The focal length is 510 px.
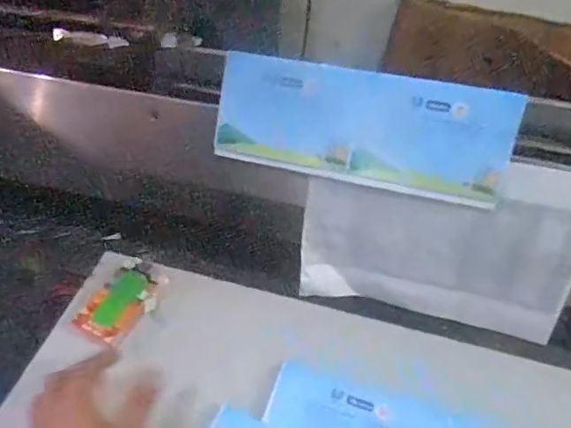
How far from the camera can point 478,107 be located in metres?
0.520

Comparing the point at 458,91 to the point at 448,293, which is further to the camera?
the point at 448,293

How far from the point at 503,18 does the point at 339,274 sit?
24.65 inches

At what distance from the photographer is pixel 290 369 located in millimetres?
493

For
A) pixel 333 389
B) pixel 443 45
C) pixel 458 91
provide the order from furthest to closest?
pixel 443 45
pixel 458 91
pixel 333 389

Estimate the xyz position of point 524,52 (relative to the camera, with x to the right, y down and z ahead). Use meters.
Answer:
(0.434, -0.294, 0.957)

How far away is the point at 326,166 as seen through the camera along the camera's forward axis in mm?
564

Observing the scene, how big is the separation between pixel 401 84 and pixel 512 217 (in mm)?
178

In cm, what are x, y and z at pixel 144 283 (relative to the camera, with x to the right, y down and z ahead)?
(-15.4, 7.6, 54.5)

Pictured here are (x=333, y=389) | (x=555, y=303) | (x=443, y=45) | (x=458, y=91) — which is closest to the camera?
(x=333, y=389)

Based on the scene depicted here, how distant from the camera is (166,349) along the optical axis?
21.02 inches

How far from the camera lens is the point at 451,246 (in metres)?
0.579

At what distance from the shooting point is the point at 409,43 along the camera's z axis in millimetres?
1065

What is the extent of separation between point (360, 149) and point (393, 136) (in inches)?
1.43

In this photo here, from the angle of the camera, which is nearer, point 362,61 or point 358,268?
point 358,268

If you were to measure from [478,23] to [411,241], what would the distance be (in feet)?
1.916

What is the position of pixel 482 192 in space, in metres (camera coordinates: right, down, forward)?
(0.201, -0.022, 0.536)

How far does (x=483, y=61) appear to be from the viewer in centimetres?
100.7

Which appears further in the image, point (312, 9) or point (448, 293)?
point (312, 9)

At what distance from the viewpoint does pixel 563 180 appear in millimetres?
525

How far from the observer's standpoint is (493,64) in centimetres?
99.7

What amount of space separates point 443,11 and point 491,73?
0.496 feet

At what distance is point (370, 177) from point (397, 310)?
186mm
